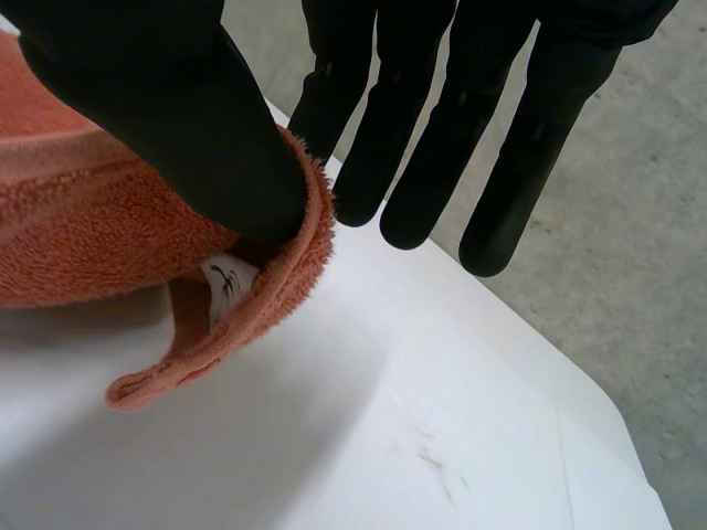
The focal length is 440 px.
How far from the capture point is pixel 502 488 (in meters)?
0.274

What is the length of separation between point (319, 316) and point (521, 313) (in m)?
0.405

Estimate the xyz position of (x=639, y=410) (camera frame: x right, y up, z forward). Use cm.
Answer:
(39.5, -20.3, 58.8)

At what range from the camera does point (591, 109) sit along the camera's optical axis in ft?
1.688

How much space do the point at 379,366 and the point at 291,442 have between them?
105 millimetres

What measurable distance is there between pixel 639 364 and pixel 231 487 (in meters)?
0.592

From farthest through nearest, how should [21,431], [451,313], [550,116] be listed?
[451,313] → [21,431] → [550,116]

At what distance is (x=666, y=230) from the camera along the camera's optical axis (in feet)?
1.706

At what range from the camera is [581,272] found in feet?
1.858

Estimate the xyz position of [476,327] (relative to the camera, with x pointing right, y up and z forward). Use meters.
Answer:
(0.136, -0.071, 0.465)

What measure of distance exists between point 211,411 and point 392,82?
0.153 m

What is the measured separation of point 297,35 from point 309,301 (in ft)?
1.536

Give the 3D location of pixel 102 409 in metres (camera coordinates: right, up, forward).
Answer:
(-0.093, -0.056, 0.162)

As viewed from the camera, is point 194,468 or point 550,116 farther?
point 194,468

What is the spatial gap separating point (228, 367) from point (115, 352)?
5.3cm

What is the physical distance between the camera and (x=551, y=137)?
115mm

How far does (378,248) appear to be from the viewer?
467 millimetres

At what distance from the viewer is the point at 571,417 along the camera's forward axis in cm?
43.7

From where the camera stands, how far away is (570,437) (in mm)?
398

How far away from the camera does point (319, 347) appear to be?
272 mm

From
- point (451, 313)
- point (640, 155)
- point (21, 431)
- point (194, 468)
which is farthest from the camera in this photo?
point (640, 155)

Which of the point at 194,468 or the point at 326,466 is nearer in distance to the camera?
the point at 194,468

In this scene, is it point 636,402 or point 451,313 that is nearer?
point 451,313
